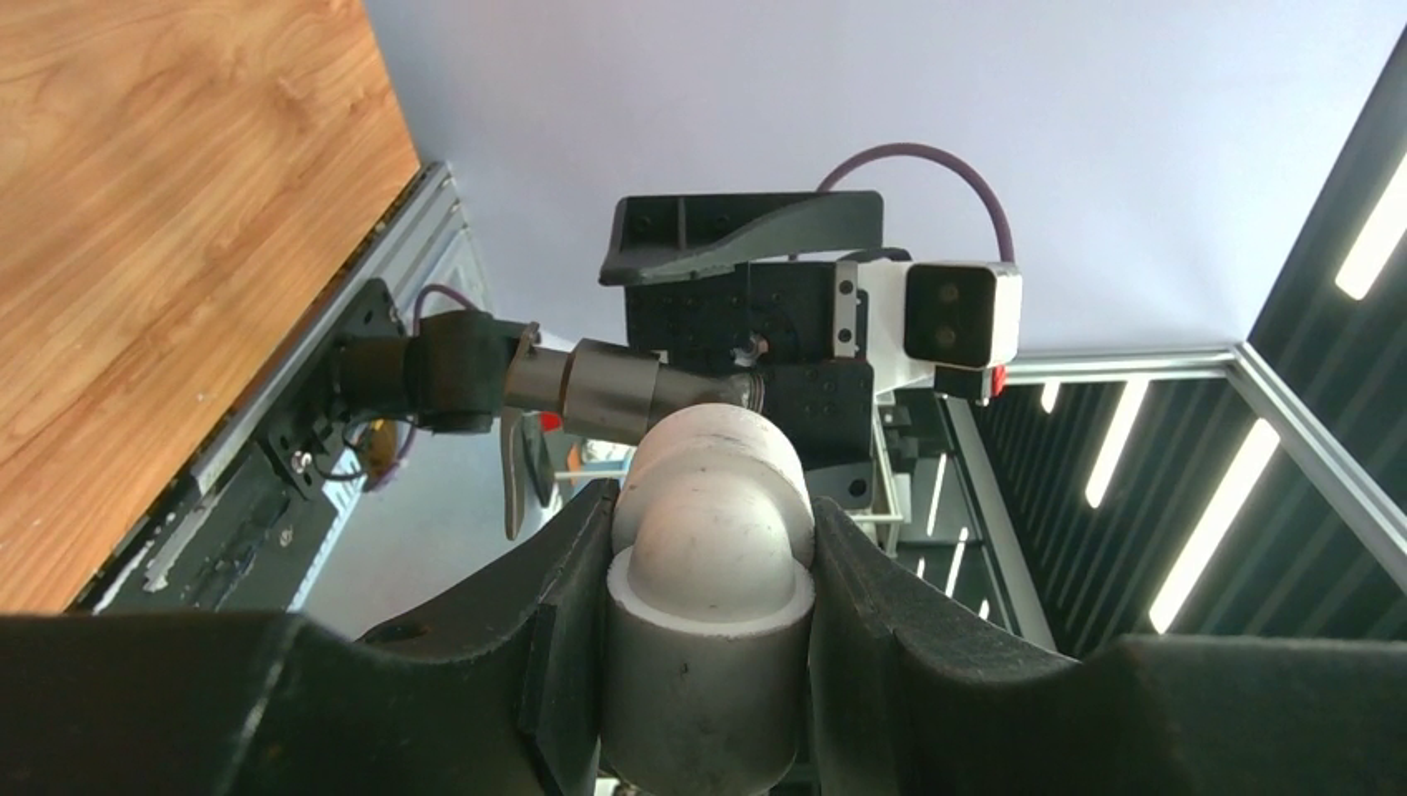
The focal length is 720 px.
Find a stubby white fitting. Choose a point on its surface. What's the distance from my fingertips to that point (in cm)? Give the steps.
Where the fingertips would meet: pixel (713, 494), depth ≈ 14.9 cm
Stubby white fitting: pixel (710, 589), depth ≈ 10.2 cm
Ahead = object depth - fingertip depth = 10.2 - 14.9 = -4.7 cm
Right of the fingertips ≈ 0.0 cm
Down from the fingertips ≈ 0.8 cm
Total distance = sqrt(ahead^2 + right^2 + down^2) = sqrt((-4.7)^2 + 0.0^2 + 0.8^2) = 4.8 cm
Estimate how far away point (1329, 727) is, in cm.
3.2
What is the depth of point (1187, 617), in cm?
305.7
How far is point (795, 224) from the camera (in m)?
0.257
